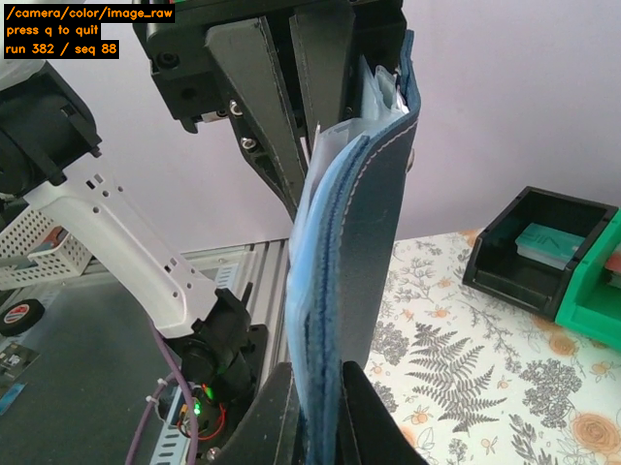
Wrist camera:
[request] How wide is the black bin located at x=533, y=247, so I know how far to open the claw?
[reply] 123mm
